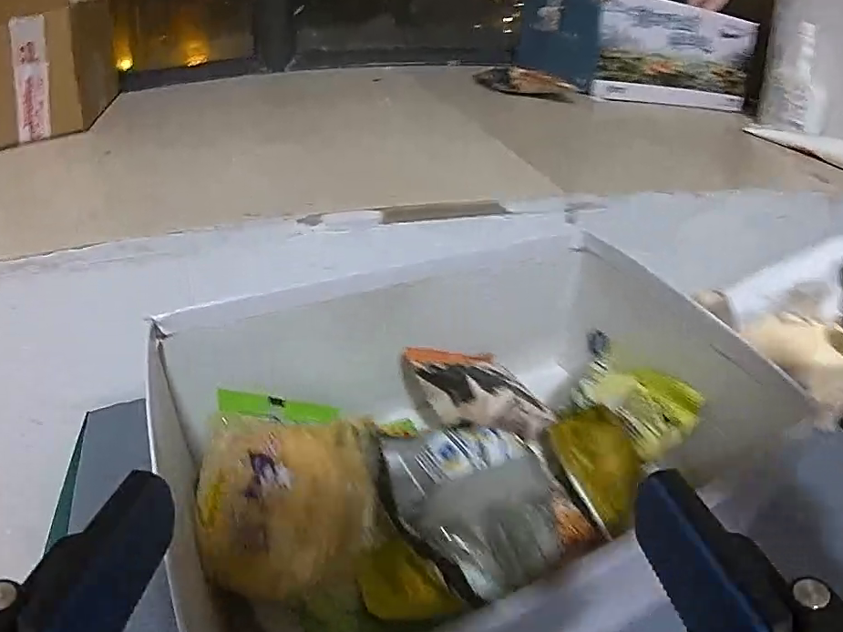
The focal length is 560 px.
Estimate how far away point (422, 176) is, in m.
0.42
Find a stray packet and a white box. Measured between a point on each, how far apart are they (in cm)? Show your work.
Stray packet: pixel (466, 390), depth ≈ 32.3 cm
White box: pixel (527, 303), depth ≈ 37.7 cm
Gap across the image ≈ 7.0 cm
Depth gap = 37.7 - 32.3 = 5.4 cm
Distance = √(gap across the image² + depth gap²) = √(7.0² + 5.4²) = 8.8 cm
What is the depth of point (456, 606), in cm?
18.6
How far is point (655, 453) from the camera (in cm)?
29.7
